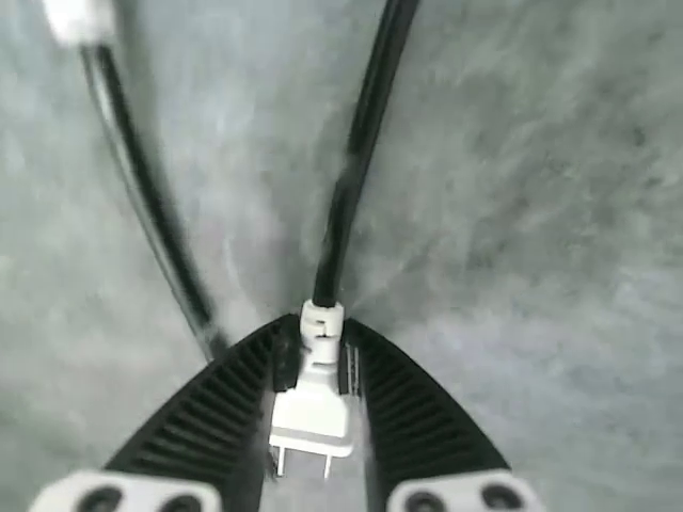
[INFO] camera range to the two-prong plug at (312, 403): 124 mm
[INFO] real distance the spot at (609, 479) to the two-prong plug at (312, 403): 119 mm
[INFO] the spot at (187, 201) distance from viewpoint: 114 mm
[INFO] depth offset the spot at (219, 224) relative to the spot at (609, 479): -52 mm
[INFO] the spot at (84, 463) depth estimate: 168 mm
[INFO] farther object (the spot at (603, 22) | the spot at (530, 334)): The spot at (530, 334)
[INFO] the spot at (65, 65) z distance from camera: 99 mm
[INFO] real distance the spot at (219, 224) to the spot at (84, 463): 111 mm
